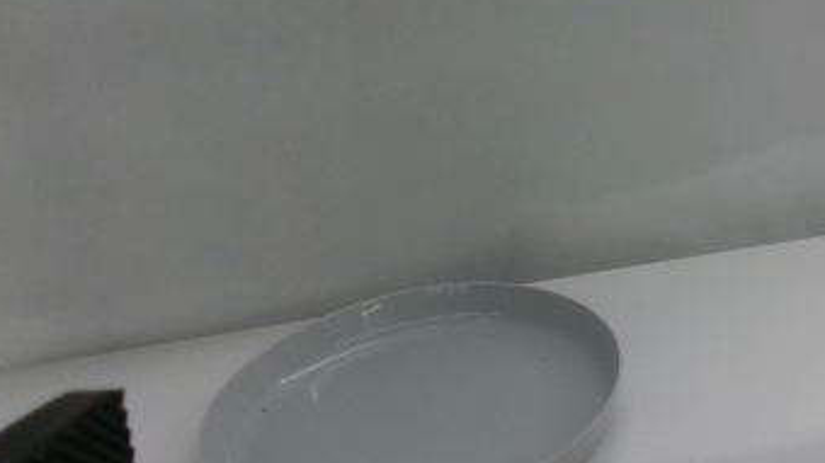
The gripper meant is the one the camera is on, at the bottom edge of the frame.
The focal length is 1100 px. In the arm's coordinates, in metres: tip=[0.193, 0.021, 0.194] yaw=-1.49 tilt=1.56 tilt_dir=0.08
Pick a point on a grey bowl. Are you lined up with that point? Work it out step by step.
Grey bowl: at (413, 408)
Where the gripper would land, going straight down: below the picture
Gap right in the picture ≈ -0.089 m
Gap up in the picture ≈ 0.331 m
Picture right, in the arm's axes = (cos(yaw), sin(yaw)) = (cos(-1.49), sin(-1.49)) = (0.081, -0.997)
Picture up, in the arm's axes = (-sin(yaw), cos(yaw)) = (0.997, 0.081)
Move = gap right × picture right + gap up × picture up = -0.089 × (0.081, -0.997) + 0.331 × (0.997, 0.081) = (0.323, 0.116) m
Target = tip + move = (0.193, 0.021) + (0.323, 0.116) = (0.516, 0.137) m
Length of the move = √(0.323² + 0.116²) = 0.343 m
Lined up (within 0.02 m)? 0.343 ≥ 0.02, so no
